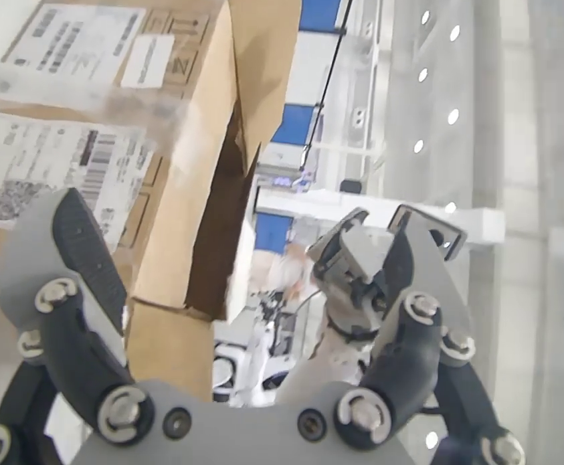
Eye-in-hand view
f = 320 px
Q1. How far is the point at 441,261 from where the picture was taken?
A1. 10.6 cm

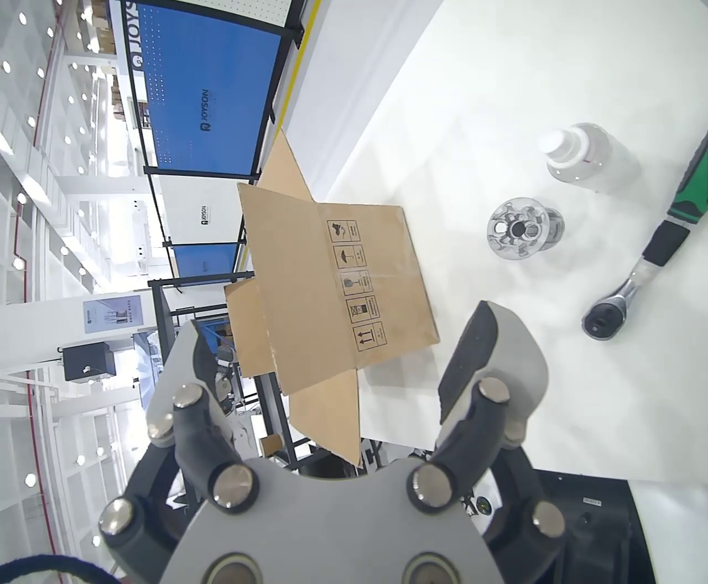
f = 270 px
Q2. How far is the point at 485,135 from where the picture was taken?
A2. 32.1 cm

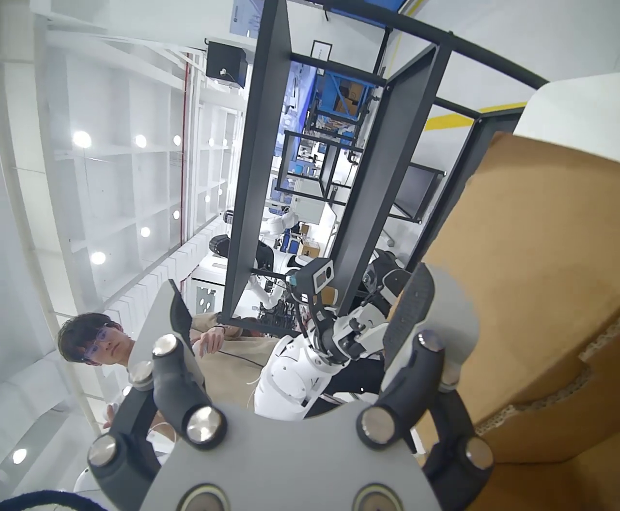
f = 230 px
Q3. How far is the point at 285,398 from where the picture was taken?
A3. 38.2 cm

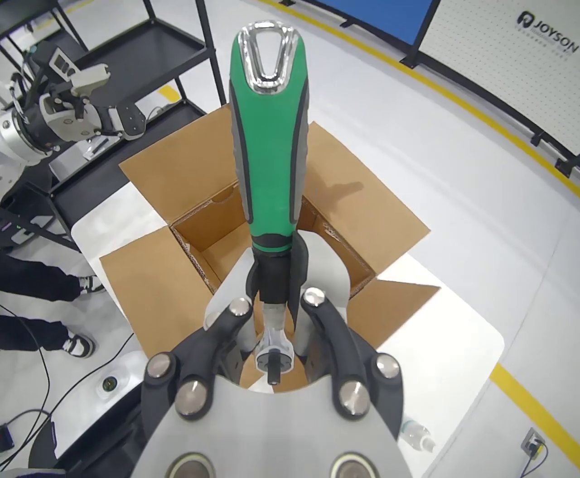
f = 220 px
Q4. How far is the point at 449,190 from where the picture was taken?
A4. 135.0 cm

